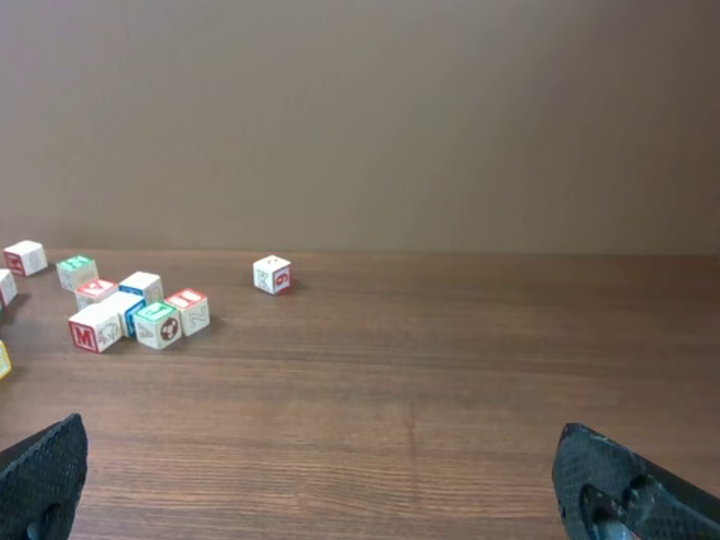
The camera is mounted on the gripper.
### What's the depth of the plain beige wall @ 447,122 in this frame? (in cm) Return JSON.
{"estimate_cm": 58.2}

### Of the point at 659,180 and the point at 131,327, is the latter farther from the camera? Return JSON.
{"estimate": false}

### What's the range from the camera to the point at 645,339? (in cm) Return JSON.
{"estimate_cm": 47.8}

